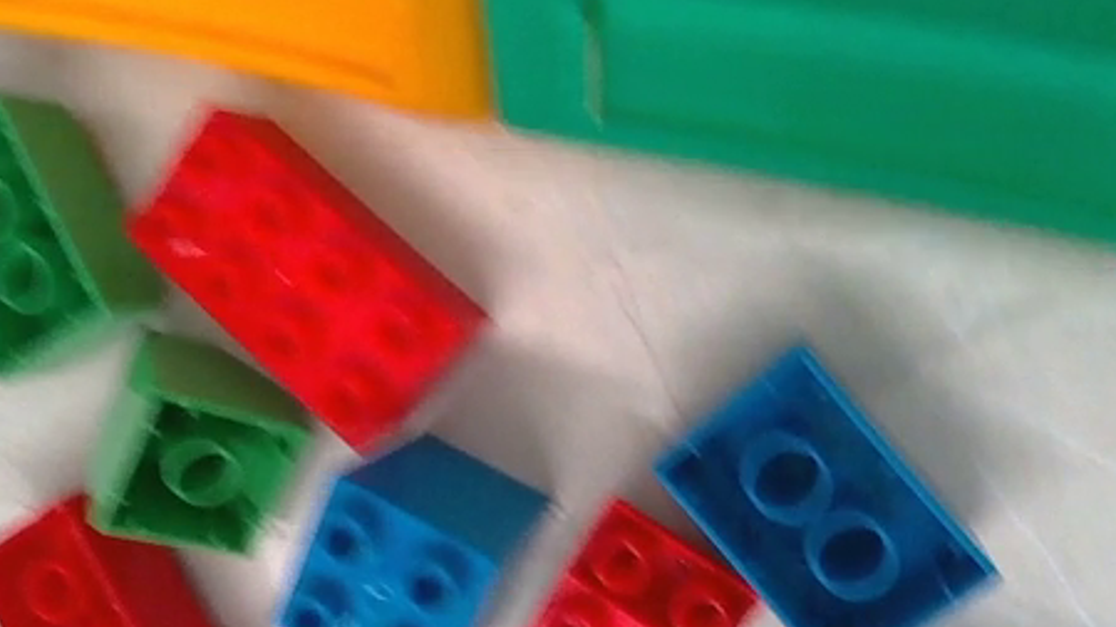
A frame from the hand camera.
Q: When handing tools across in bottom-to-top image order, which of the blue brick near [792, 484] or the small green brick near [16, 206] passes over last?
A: the small green brick
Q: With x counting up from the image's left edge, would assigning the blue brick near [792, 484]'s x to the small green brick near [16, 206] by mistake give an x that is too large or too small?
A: too large
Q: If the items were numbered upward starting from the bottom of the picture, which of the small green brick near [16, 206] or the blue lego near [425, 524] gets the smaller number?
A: the blue lego
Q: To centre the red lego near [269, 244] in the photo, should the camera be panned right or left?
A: left
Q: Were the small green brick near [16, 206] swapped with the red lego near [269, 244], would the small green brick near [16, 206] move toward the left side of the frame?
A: no
